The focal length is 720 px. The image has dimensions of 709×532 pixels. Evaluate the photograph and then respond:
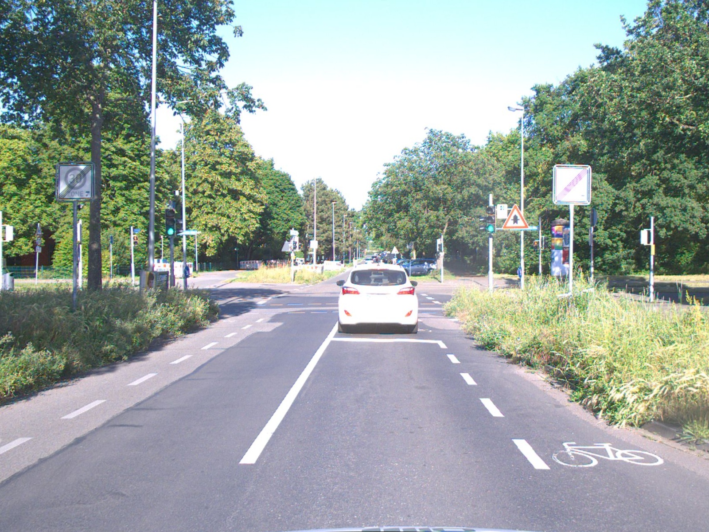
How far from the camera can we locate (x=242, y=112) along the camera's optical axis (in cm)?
2016

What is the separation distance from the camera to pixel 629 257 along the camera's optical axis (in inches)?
2234

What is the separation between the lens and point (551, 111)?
61314 millimetres

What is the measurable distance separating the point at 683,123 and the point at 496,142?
41315mm

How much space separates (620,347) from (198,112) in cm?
1536

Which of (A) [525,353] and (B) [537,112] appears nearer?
(A) [525,353]

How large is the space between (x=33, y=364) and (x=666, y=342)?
7959 mm

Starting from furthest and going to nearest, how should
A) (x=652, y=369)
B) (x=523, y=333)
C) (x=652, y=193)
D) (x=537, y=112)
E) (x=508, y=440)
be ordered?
(x=537, y=112)
(x=652, y=193)
(x=523, y=333)
(x=652, y=369)
(x=508, y=440)

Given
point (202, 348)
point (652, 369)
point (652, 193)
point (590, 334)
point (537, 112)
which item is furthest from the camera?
point (537, 112)

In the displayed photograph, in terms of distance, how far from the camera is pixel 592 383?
8.21m

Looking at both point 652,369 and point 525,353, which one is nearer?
point 652,369

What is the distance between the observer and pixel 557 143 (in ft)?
216

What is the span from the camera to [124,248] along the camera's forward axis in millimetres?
51632

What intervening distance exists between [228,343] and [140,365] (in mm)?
3050

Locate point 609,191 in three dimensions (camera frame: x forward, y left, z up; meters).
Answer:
(55.79, -20.19, 5.58)

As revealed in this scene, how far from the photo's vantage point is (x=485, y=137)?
67.8 m

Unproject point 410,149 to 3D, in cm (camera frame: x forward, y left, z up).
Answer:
(5918, -464, 925)

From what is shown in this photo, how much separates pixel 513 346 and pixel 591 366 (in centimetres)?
326

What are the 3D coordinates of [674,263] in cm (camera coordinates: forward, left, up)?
(5952, -2705, 23)

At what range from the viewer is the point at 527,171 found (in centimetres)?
6051

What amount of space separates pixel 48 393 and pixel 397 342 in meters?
6.81

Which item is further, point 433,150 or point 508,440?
point 433,150

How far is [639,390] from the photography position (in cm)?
681
